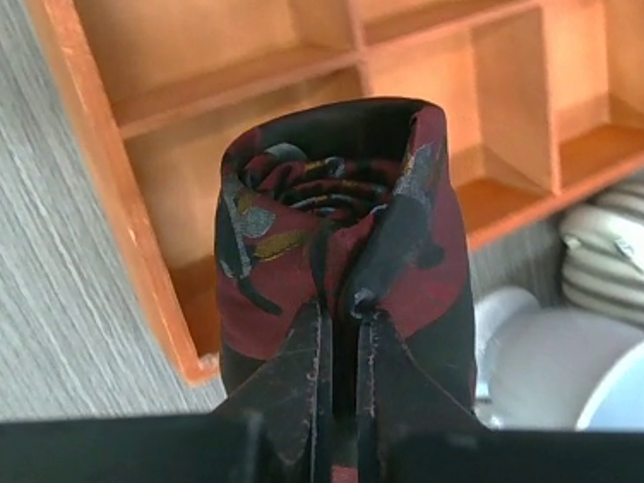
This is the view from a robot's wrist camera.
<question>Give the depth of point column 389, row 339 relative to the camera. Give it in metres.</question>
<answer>0.119 metres</answer>
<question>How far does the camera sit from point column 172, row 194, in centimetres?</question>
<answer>25.1 centimetres</answer>
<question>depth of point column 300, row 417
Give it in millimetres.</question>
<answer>84 millimetres</answer>
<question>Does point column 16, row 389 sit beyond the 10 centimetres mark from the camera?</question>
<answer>Yes</answer>
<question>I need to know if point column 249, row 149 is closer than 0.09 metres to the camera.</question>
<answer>No</answer>
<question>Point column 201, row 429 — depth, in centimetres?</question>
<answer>3.5 centimetres</answer>
